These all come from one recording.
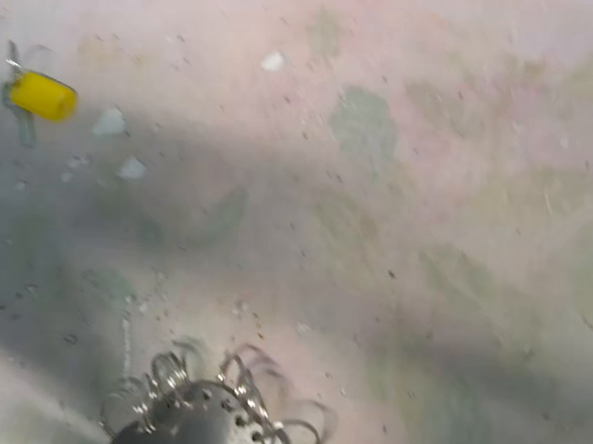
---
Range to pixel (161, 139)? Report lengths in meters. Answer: 0.255
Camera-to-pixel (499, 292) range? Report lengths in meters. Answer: 0.184
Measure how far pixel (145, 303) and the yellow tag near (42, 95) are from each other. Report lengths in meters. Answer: 0.146
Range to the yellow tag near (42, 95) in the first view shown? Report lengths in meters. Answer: 0.282
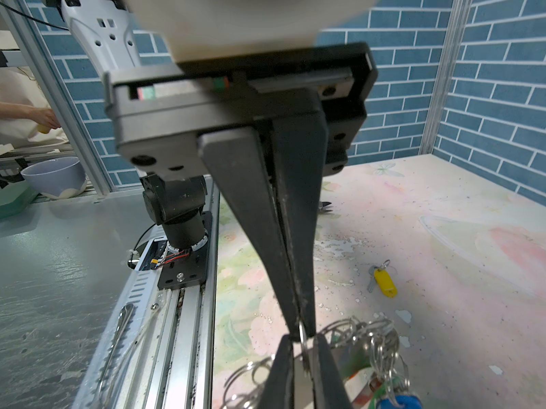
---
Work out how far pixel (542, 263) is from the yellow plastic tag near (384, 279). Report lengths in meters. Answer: 0.274
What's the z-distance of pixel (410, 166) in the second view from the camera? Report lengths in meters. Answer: 0.674
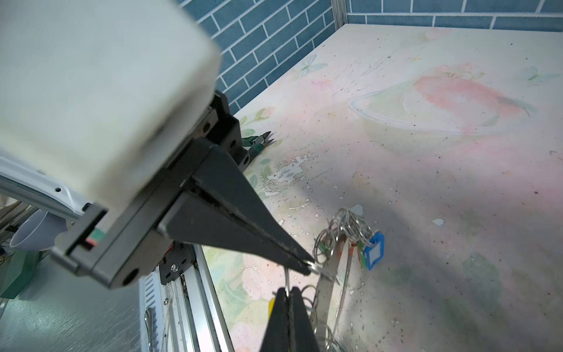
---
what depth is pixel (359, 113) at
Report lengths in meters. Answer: 0.412
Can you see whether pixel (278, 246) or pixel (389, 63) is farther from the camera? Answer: pixel (389, 63)
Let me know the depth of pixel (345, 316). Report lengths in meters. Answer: 0.237
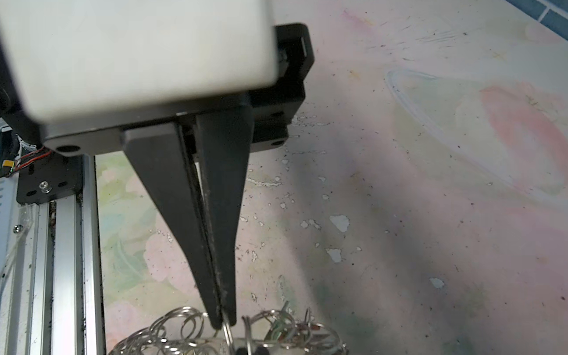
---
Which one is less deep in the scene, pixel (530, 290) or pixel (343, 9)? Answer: pixel (530, 290)
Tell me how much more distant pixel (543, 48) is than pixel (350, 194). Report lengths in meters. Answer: 0.163
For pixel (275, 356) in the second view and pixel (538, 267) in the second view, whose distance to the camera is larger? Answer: pixel (538, 267) in the second view
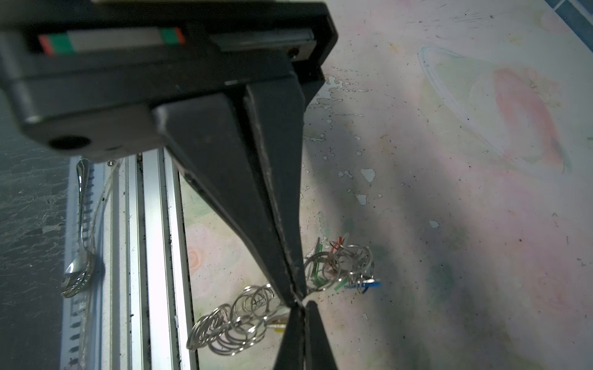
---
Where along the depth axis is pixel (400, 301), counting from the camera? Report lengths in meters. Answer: 0.238
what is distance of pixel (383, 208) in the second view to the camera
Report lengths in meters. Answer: 0.500
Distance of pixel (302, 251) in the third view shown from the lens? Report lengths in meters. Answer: 0.098
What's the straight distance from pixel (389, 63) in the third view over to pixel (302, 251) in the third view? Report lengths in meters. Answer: 0.528
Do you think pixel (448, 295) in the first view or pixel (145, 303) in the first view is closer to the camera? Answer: pixel (448, 295) in the first view
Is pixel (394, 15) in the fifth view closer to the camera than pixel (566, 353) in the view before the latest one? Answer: no
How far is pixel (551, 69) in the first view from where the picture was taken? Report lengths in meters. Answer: 0.213
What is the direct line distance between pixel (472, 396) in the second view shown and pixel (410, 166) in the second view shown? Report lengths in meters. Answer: 0.599
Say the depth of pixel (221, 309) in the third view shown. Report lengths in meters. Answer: 0.301
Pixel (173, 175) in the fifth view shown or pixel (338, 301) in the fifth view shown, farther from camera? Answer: pixel (173, 175) in the fifth view shown
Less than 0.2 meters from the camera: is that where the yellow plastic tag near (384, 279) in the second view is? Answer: no
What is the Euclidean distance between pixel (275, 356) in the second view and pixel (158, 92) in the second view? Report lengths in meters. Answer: 0.083
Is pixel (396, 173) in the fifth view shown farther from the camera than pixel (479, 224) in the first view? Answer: yes
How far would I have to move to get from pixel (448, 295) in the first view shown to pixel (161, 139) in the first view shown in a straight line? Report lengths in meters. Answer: 0.168
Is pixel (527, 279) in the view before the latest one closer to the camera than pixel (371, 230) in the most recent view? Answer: no
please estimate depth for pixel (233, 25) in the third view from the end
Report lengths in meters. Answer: 0.551
